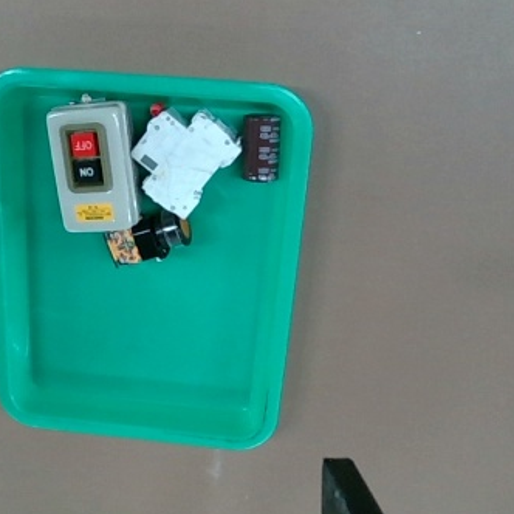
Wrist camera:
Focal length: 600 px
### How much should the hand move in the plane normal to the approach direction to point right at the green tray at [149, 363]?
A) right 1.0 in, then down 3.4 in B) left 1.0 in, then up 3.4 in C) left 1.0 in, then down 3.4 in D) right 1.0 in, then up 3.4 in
C

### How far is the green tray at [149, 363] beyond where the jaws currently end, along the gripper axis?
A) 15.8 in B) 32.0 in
A

